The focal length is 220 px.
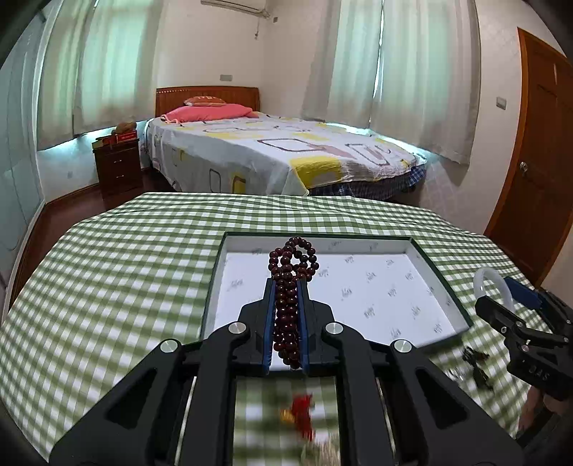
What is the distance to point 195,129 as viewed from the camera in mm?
1160

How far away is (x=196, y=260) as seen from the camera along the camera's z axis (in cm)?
31.5

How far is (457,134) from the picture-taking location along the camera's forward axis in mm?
1120

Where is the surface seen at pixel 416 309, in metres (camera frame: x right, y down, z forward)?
(0.186, 0.112, 0.263)

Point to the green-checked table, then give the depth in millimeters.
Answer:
(118,272), 266 millimeters

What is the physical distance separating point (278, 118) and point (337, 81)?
0.80 metres

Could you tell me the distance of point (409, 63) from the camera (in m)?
1.14

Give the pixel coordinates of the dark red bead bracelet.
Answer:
(288,286)

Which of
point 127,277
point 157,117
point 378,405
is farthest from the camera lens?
point 157,117

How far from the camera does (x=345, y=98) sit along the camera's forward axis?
1670 millimetres

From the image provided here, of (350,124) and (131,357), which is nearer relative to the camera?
(131,357)

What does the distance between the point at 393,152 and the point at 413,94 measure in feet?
1.92

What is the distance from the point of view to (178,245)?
0.34 m

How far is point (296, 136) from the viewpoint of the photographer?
39.79 inches

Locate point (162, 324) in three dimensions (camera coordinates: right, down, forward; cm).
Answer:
(-14.6, 10.9, 21.4)

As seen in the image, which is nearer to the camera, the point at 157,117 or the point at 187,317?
the point at 187,317

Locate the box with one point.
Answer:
(452,299)

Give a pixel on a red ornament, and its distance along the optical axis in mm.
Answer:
(303, 417), 140 mm

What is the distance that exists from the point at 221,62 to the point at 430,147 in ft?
7.99

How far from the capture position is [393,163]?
3.633 feet

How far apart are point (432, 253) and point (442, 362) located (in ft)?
0.86
